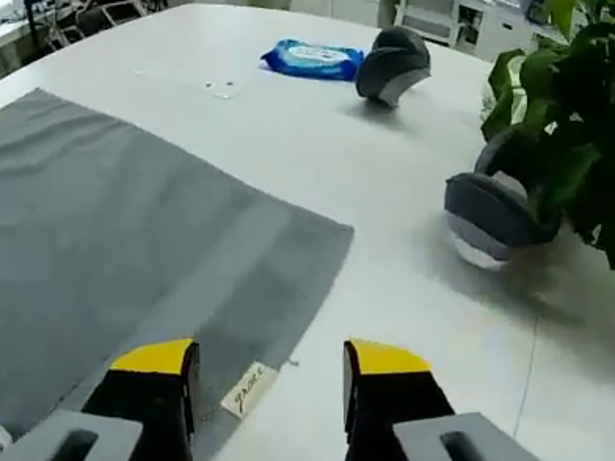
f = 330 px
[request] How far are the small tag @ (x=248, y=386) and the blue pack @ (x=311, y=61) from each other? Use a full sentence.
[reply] The distance of the small tag @ (x=248, y=386) from the blue pack @ (x=311, y=61) is about 19.7 inches.
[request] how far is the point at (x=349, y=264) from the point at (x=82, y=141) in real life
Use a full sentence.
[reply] The actual distance between the point at (x=82, y=141) and the point at (x=349, y=264) is close to 14.6 inches.
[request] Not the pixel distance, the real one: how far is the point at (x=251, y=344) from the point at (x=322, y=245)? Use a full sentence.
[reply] In the real scene, the point at (x=251, y=344) and the point at (x=322, y=245) are separated by 4.1 inches, point to point.
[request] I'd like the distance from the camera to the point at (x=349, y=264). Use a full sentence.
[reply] The point at (x=349, y=264) sits 10.6 inches from the camera.
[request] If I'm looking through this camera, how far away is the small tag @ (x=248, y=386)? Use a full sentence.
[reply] Looking through the camera, the small tag @ (x=248, y=386) is about 7.7 inches away.
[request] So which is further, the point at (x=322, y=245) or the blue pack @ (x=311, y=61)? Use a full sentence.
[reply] Checking the point at (x=322, y=245) against the blue pack @ (x=311, y=61), the farther from the camera turns out to be the blue pack @ (x=311, y=61).
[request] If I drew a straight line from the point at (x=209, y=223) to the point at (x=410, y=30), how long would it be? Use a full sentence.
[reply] The distance separating the point at (x=209, y=223) and the point at (x=410, y=30) is roughly 17.4 inches.
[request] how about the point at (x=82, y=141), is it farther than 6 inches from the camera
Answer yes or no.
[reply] Yes.
